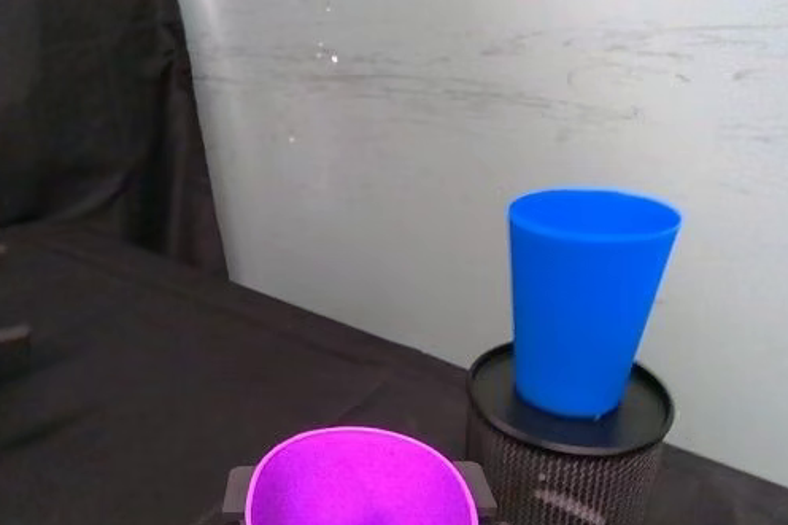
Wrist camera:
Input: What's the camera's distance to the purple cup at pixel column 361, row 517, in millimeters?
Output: 167 mm
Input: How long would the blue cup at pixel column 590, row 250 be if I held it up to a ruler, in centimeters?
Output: 9.6 cm
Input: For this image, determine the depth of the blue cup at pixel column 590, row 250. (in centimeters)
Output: 21.8 cm
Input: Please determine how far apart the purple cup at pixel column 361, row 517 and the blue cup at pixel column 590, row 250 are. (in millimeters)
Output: 123 mm
